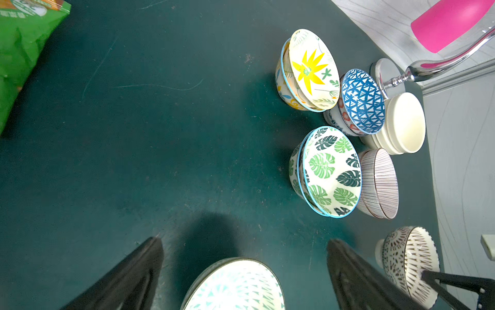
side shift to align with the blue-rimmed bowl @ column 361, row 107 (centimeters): 24.2 right
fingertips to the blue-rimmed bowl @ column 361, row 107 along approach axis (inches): 11.6
